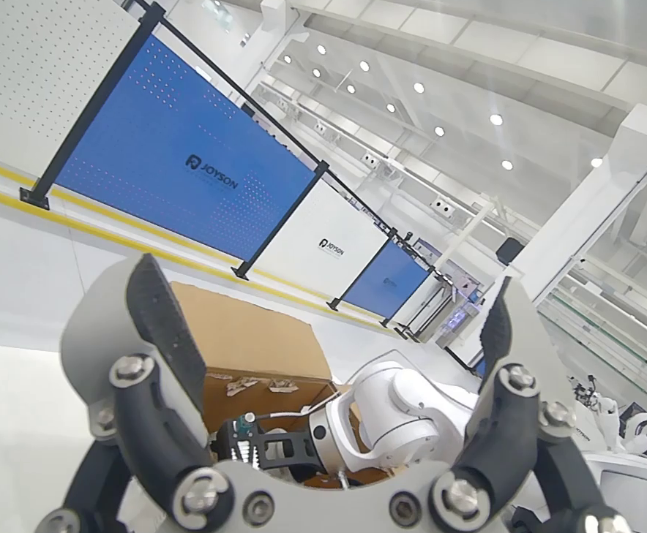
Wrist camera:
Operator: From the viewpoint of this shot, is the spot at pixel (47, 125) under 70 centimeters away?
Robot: no
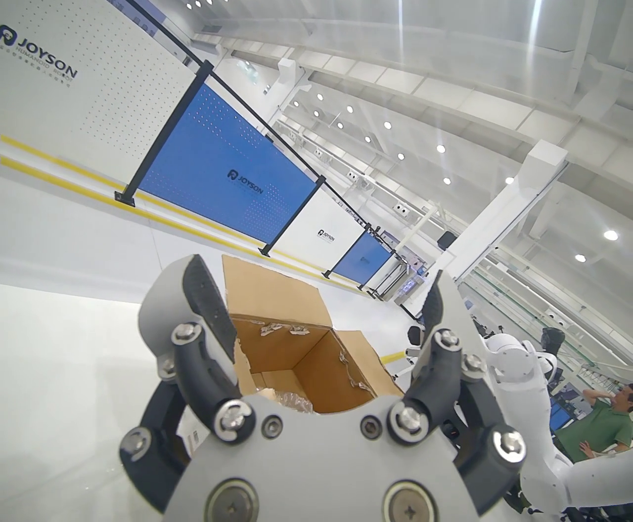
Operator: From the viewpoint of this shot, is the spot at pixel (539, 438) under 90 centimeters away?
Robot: yes
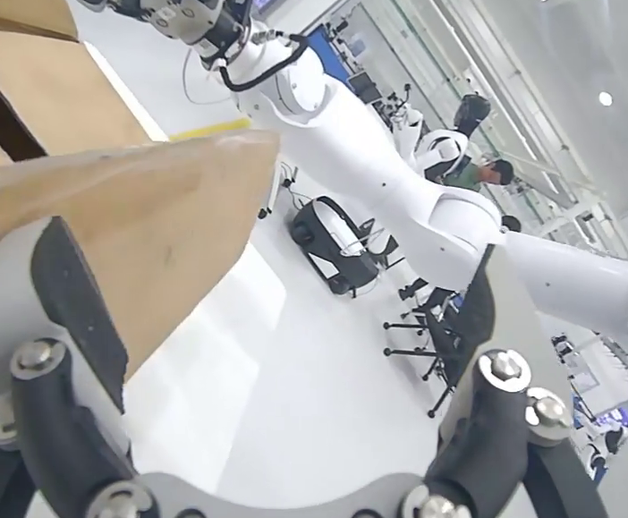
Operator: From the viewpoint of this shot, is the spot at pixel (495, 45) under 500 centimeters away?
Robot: no
